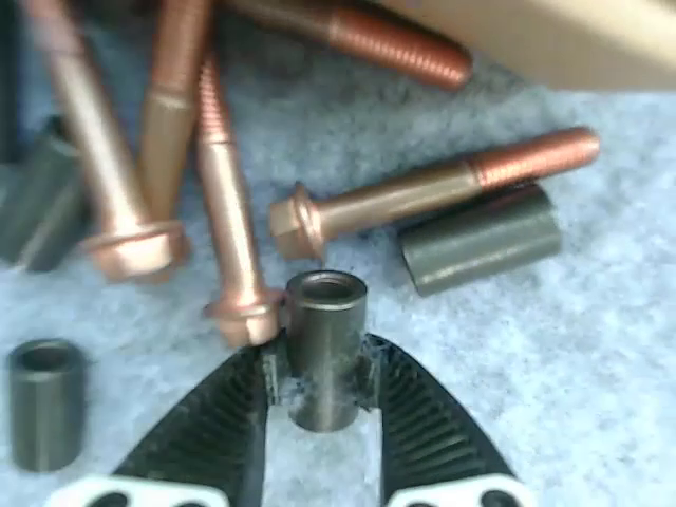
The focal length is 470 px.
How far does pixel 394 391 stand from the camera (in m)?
0.103

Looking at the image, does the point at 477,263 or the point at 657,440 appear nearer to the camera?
the point at 477,263

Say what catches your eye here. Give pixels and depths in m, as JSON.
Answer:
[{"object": "dark held sleeve", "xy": [326, 311], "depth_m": 0.101}, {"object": "short sleeve", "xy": [45, 401], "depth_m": 0.127}, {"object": "grey sleeve", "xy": [481, 241], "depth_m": 0.115}]

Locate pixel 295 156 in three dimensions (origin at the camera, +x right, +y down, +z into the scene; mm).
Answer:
(-14, -24, 117)

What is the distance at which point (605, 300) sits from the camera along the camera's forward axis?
127 millimetres

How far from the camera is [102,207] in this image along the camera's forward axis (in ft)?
0.320

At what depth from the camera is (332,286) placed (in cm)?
11.2

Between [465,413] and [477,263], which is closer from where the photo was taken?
[465,413]

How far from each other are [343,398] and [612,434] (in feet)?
0.286

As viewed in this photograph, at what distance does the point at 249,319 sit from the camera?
0.112m

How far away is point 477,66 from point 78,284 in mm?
117

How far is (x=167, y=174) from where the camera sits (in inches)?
4.05

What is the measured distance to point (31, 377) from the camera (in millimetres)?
124

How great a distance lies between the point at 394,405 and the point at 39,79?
11.0cm

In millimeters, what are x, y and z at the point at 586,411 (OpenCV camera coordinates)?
(69, 46, 139)

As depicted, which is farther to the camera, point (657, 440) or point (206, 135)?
point (657, 440)

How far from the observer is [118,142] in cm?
10.0

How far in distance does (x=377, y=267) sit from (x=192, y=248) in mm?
49
